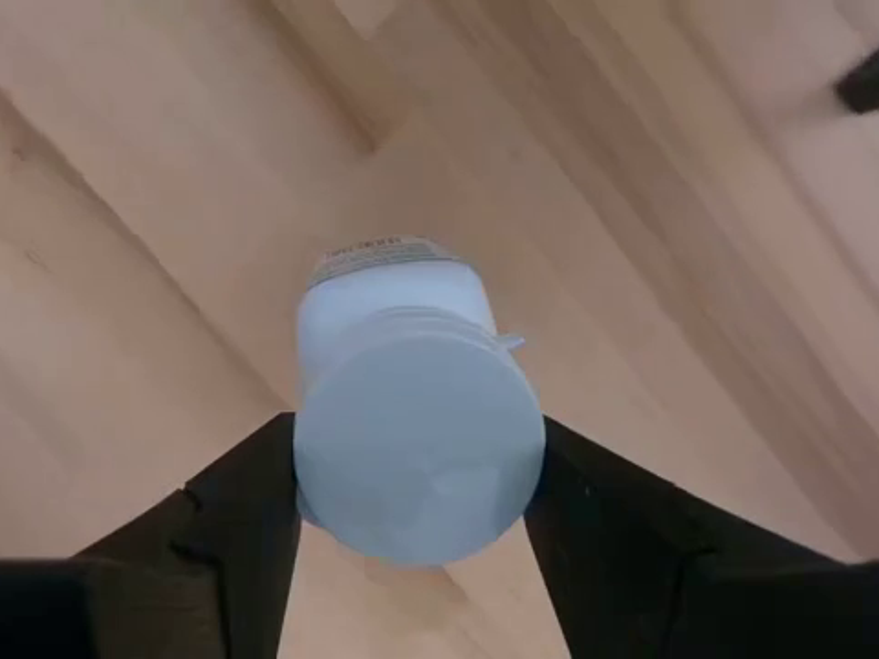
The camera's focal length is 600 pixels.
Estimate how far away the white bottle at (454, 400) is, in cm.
9.3
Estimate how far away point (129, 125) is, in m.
0.184
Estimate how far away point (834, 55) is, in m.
0.168
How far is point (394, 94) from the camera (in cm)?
17.7
